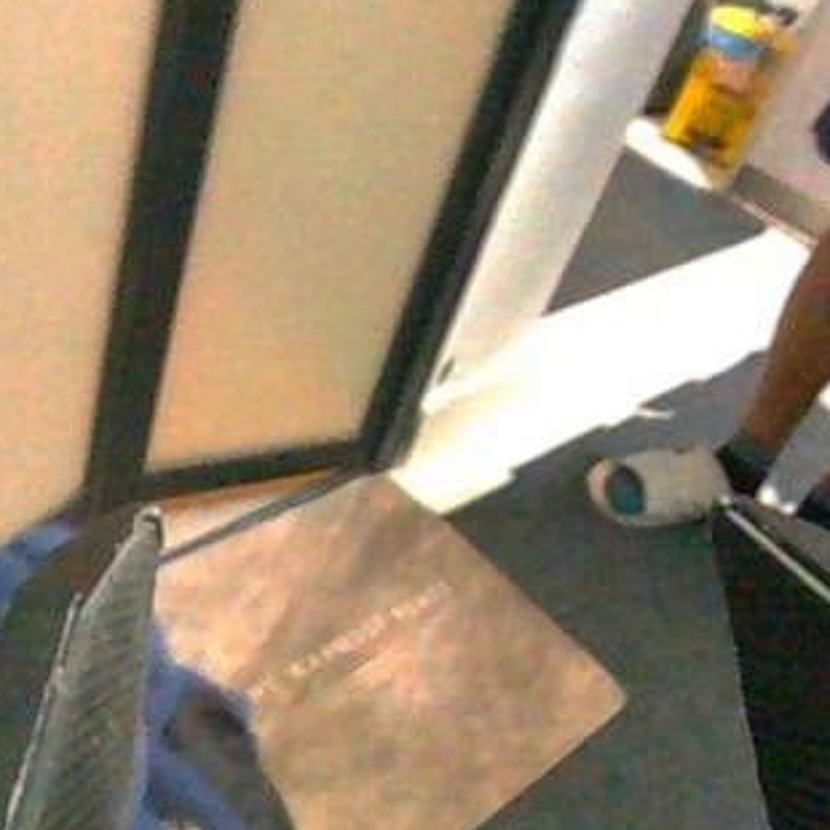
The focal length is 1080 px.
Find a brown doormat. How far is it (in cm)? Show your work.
Pixel: (394, 697)
Edges: (258, 526), (487, 820)
Apparent size = sqrt((487 - 258)**2 + (820 - 526)**2) = 373 px
True size ~ 35.4 cm
Distance = focal length * true size / apparent size = 1080 * 35.4 / 373 = 102.5 cm
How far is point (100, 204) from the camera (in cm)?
80.5
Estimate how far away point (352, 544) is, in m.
1.11
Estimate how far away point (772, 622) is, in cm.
9.5
